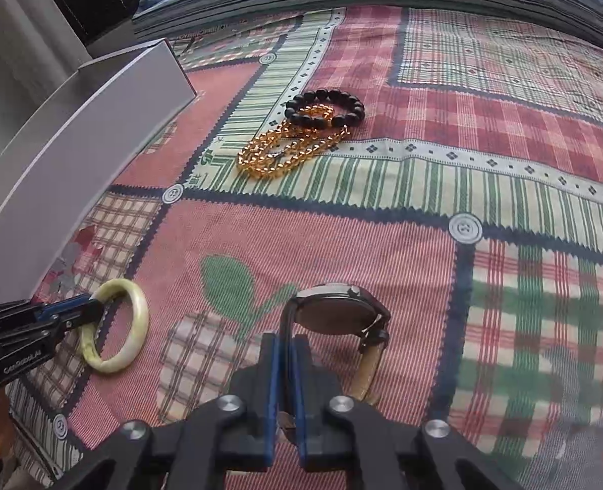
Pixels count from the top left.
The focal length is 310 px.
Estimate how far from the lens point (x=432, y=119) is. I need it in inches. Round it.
9

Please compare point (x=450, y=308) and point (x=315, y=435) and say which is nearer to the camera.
point (x=315, y=435)

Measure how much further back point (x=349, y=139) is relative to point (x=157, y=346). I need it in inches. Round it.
2

